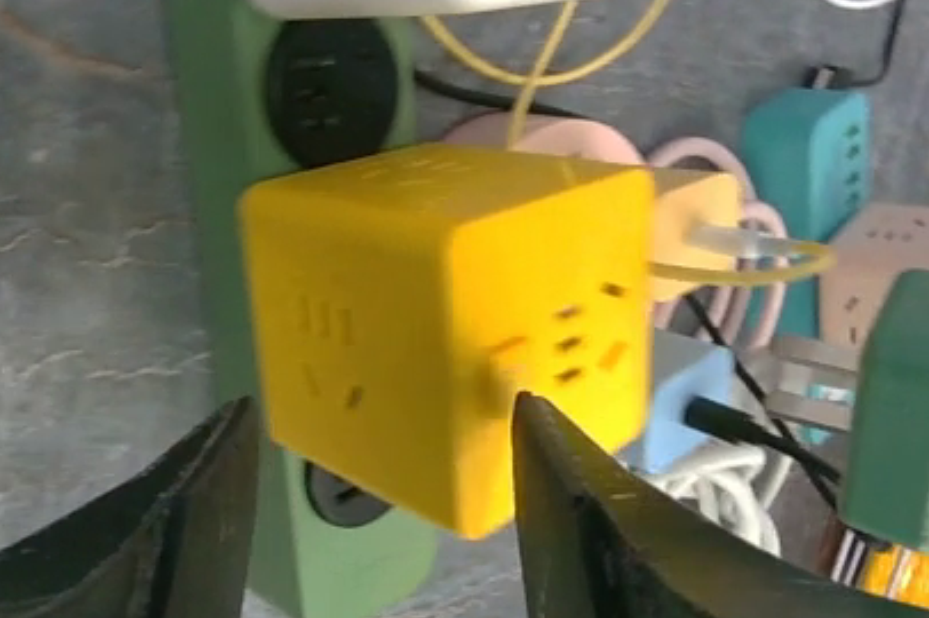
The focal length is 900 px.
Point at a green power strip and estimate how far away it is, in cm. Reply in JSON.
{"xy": [326, 573], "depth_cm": 22.3}
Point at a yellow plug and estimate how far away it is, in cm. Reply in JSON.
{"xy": [692, 200], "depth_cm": 22.1}
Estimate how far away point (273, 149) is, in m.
0.188
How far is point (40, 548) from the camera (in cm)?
8.7
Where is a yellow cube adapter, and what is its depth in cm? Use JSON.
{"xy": [433, 280], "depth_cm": 14.4}
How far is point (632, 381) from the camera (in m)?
0.186
